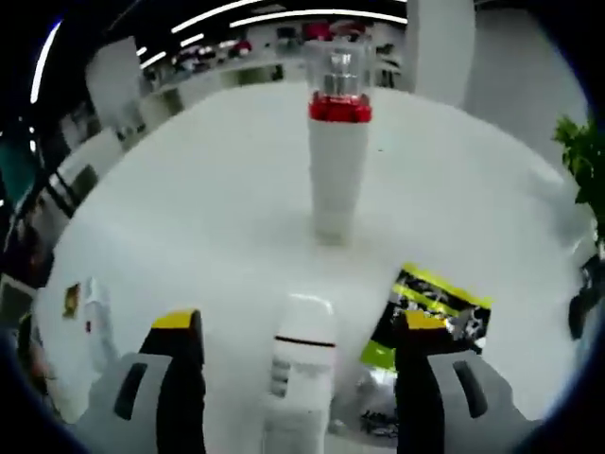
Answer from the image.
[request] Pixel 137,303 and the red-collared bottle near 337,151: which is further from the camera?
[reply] Pixel 137,303
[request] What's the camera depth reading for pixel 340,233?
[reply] 18.5 cm
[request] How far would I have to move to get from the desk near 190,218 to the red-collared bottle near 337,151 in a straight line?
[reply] 19.4 cm
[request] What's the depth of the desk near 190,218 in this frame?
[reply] 22.4 cm
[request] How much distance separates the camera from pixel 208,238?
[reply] 20.2 cm
